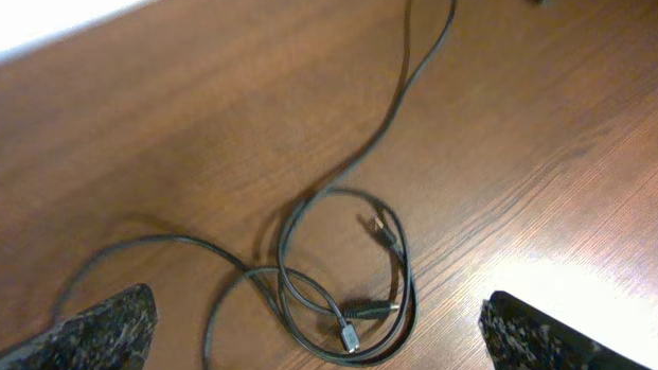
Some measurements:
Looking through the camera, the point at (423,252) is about 14.4 inches away.
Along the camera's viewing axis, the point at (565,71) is 18.5 inches out.
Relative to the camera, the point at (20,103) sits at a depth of 13.3 inches.
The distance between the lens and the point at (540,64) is 18.3 inches.
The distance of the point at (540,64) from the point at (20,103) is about 24.2 inches.
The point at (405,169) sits 15.3 inches from the camera.
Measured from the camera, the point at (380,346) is 12.9 inches away.
